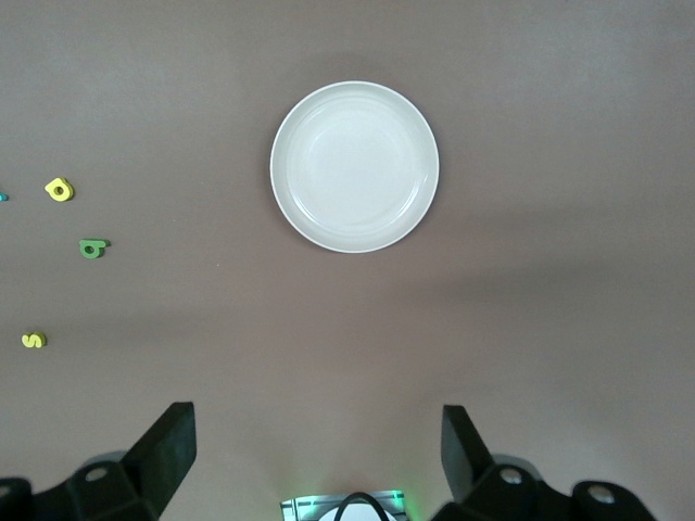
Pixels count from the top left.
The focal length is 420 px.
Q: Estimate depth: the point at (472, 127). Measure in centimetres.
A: approximately 50.3 centimetres
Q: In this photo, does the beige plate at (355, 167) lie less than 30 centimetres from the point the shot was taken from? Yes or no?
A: no
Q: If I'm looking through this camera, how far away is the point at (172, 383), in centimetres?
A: approximately 59.3 centimetres
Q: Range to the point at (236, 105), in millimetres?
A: approximately 487 millimetres
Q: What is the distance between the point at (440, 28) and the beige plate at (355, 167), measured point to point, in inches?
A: approximately 7.1 inches
